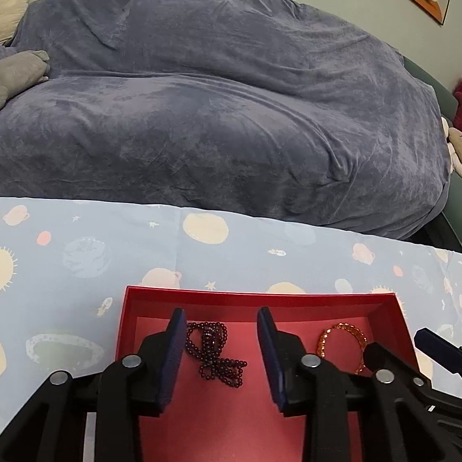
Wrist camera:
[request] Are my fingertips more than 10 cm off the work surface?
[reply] no
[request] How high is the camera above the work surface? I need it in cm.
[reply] It's 19.5 cm up.
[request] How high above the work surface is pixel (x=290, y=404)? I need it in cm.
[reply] Its height is 12.0 cm.
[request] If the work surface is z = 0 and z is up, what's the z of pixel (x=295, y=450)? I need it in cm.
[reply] Its height is 0.0 cm.
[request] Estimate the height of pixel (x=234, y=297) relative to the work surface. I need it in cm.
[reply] Its height is 4.3 cm.
